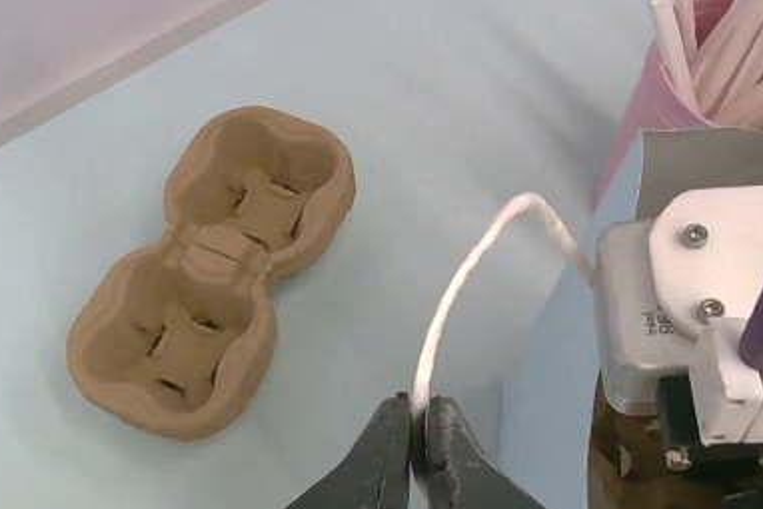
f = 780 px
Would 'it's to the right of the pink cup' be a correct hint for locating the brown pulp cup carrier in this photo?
no

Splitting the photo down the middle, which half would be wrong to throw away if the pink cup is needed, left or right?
right

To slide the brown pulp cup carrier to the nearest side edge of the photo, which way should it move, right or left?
left

